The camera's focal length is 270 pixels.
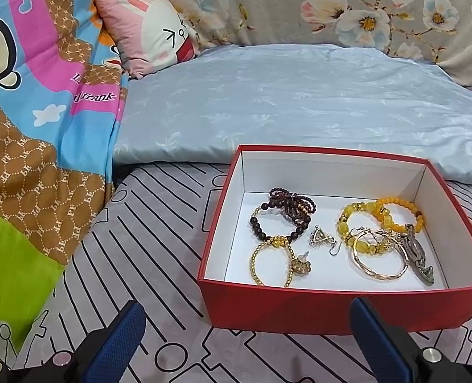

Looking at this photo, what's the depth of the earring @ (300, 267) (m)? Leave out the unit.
0.232

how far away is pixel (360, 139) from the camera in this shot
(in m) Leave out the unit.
0.365

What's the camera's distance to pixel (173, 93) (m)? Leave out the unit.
0.579

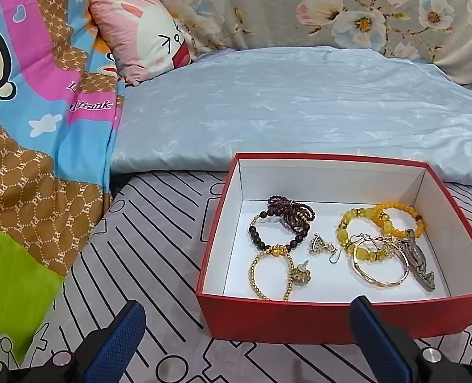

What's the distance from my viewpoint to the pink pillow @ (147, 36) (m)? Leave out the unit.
0.743

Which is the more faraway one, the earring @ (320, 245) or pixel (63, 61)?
pixel (63, 61)

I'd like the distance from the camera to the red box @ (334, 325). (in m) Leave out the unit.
0.157

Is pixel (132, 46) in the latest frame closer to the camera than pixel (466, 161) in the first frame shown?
no

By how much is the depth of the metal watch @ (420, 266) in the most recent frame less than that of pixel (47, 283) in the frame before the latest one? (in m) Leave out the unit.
0.047

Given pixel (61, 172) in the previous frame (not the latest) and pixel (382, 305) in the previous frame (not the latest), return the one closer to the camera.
pixel (382, 305) in the previous frame (not the latest)

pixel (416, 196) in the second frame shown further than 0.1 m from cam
yes

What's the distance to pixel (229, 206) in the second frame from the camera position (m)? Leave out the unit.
0.261

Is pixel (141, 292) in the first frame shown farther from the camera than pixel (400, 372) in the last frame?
yes

